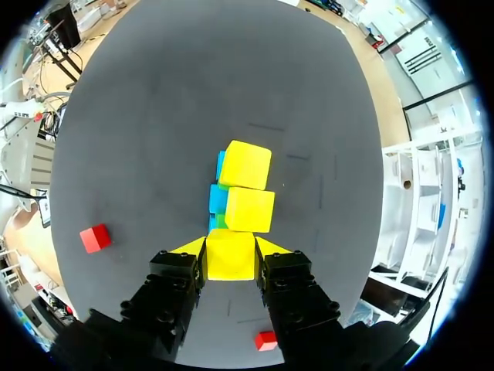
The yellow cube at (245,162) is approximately 3.2 centimetres in width.
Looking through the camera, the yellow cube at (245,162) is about 11.2 centimetres away.
